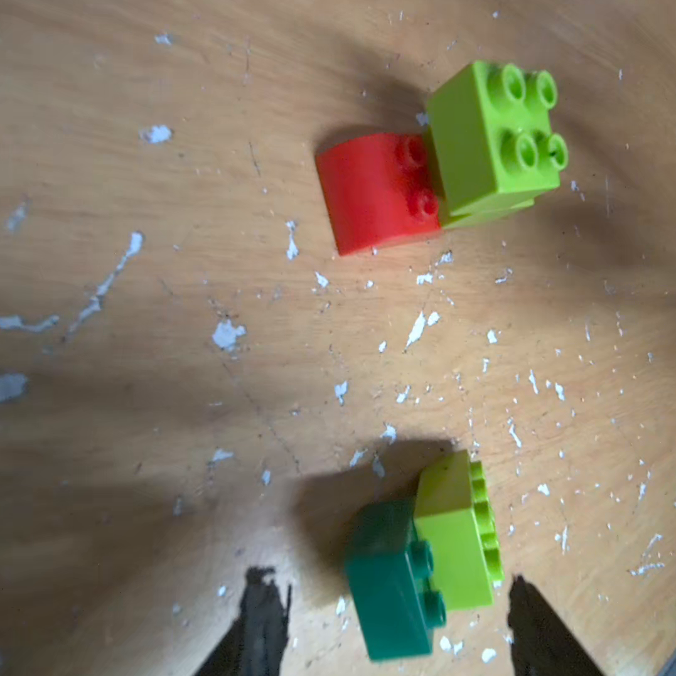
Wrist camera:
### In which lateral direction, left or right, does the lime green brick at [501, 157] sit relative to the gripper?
Going by the photo, right.

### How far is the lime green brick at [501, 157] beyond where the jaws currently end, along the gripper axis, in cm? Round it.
6 cm.

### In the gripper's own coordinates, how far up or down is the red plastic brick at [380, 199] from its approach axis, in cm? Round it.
It's 7 cm up in the gripper's frame.

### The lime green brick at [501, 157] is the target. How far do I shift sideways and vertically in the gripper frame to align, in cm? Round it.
The gripper should go 3 cm right and 8 cm up.

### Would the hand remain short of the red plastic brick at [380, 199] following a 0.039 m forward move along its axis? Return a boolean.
True

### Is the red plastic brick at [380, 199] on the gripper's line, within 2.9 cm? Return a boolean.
False

